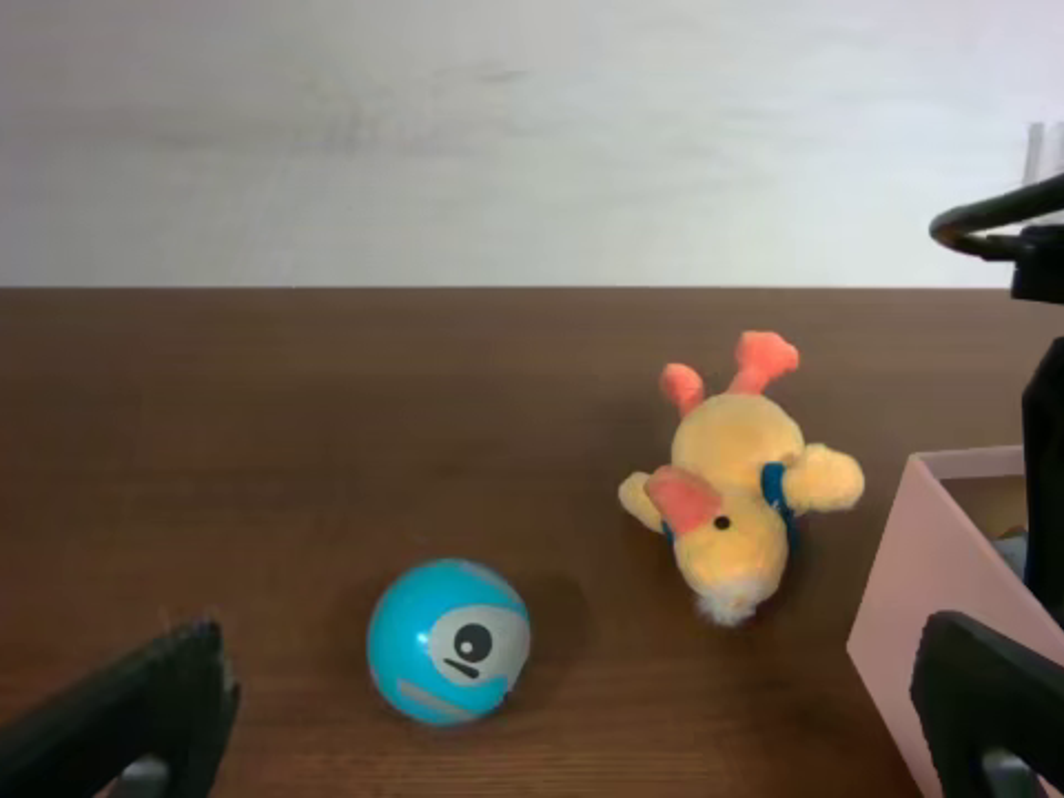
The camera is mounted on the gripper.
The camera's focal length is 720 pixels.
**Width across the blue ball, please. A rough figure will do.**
55 mm

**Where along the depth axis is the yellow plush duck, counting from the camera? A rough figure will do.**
313 mm

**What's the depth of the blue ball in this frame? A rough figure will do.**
240 mm

